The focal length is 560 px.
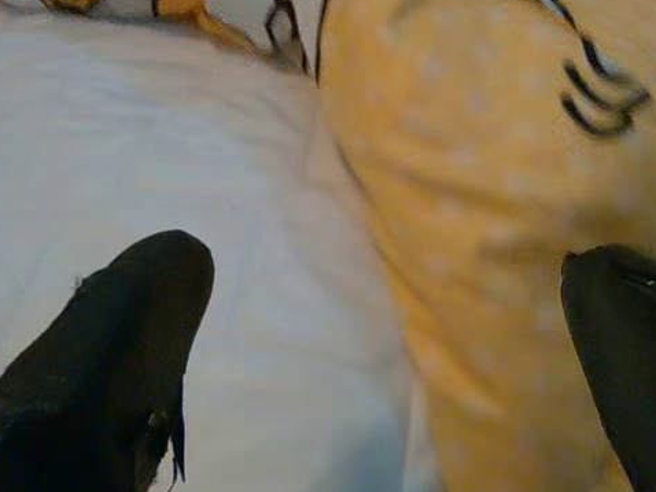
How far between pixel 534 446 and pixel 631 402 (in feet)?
0.671

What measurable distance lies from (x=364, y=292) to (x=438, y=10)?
0.496 feet

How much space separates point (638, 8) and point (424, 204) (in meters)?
0.268

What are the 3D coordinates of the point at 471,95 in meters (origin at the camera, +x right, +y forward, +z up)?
(0.067, 0.257, 0.070)

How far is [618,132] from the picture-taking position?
0.838 ft

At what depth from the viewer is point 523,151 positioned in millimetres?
249

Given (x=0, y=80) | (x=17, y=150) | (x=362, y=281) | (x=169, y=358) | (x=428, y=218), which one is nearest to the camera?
(x=169, y=358)

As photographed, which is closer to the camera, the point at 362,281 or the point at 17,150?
the point at 362,281

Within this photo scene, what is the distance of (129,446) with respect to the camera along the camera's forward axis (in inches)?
2.77

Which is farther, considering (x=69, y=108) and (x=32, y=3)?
(x=32, y=3)

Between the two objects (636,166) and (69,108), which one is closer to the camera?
(636,166)

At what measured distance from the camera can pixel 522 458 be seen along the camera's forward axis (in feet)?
0.860

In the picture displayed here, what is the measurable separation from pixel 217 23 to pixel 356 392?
0.303 metres

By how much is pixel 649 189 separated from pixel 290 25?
24.7 cm

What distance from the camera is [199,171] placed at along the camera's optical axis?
0.366m

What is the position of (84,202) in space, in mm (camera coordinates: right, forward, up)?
(-156, 361, 28)

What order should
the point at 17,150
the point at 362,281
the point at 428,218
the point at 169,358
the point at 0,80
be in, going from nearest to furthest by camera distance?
the point at 169,358 < the point at 428,218 < the point at 362,281 < the point at 17,150 < the point at 0,80

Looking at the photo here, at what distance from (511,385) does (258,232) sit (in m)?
0.161

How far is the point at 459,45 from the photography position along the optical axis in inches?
10.46

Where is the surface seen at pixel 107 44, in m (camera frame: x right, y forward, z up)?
(-0.191, 0.483, 0.175)

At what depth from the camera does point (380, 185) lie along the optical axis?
0.902 feet

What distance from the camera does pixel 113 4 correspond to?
0.485 metres

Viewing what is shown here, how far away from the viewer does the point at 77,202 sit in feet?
1.189
